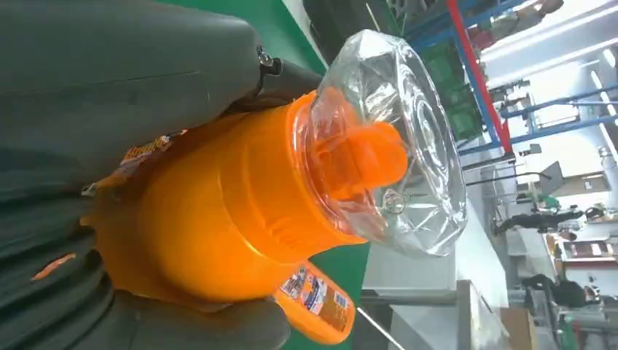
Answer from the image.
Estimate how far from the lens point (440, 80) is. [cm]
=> 240.6 cm
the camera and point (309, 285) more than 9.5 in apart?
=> yes
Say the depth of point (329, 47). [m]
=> 0.749 m
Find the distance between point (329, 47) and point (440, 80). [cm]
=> 195.5 cm
